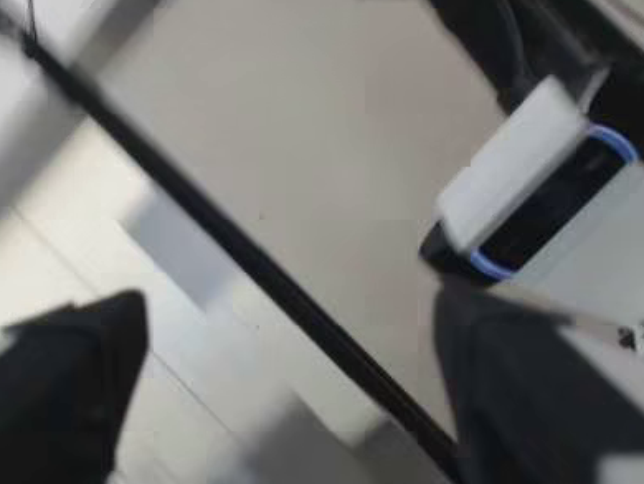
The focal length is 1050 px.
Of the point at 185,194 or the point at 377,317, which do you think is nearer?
the point at 185,194

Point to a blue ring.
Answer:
(616, 142)

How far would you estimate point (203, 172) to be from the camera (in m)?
1.779

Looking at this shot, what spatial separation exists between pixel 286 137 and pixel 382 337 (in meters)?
0.366

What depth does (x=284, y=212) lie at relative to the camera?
1.756 m

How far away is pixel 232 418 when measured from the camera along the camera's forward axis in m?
2.083

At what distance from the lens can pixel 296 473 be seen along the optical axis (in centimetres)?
206.9

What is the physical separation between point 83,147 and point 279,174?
57.4 centimetres

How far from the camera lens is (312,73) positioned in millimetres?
1730

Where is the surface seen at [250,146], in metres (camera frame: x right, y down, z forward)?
(-0.120, -0.159, 1.760)

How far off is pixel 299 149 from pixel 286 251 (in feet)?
0.560

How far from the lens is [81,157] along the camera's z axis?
84.40 inches

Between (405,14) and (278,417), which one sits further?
(278,417)

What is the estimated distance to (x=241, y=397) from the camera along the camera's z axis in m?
2.073

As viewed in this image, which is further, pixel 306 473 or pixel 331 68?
pixel 306 473

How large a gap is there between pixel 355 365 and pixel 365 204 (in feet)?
2.887

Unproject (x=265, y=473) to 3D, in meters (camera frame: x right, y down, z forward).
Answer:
(-0.113, 0.463, 2.081)

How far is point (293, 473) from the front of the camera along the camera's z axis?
81.52 inches
